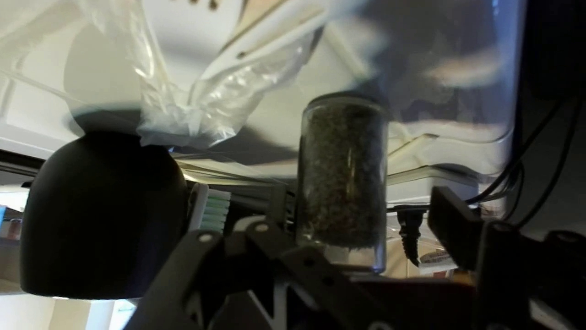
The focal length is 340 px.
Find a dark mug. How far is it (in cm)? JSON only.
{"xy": [105, 215], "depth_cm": 20.1}
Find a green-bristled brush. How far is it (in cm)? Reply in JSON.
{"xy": [213, 208], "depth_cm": 28.5}
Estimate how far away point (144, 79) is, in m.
0.125
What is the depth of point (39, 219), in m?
0.195
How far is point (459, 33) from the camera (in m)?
0.102
